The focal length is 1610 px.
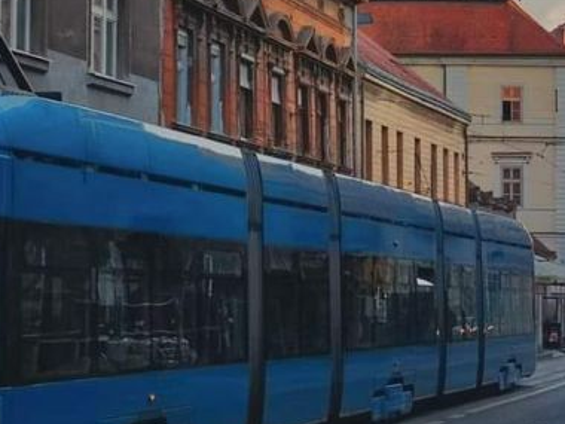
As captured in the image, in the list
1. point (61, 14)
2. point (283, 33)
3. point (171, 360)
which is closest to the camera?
point (171, 360)

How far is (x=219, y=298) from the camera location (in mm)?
15529

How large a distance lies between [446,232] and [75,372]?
13279 mm

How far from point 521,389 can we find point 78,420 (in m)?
19.5

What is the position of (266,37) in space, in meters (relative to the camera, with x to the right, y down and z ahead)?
(-0.35, -3.85, 35.61)

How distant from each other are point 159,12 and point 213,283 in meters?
14.9

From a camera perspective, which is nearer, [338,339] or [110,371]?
[110,371]

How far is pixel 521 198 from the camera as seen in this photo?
78333mm

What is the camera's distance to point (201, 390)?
1491 centimetres

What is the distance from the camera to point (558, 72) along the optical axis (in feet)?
254

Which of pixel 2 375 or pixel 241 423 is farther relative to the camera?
pixel 241 423

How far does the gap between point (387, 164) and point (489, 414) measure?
80.8 ft

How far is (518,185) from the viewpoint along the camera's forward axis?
78333 mm

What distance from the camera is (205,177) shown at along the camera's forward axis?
1538 centimetres

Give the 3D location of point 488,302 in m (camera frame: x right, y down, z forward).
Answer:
(3.47, 1.53, 27.27)

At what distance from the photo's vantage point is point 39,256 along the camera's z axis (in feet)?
39.4

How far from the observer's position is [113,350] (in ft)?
43.1

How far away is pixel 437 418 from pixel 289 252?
6.05 meters

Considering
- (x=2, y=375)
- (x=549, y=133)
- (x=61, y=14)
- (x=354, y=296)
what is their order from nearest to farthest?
1. (x=2, y=375)
2. (x=354, y=296)
3. (x=61, y=14)
4. (x=549, y=133)

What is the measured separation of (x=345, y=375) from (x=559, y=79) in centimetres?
6010

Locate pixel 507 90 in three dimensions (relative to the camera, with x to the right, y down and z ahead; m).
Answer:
(10.89, -5.90, 78.41)

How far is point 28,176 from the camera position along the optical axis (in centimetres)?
1194

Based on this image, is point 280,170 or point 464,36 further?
point 464,36
